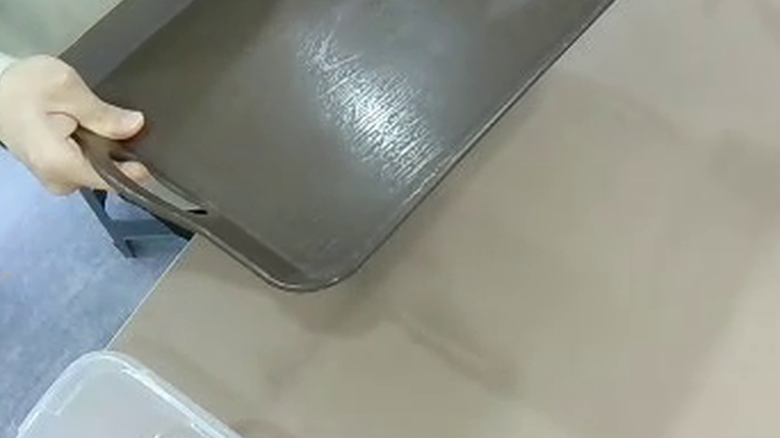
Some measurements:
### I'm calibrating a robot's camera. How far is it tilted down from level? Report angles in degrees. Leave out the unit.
58

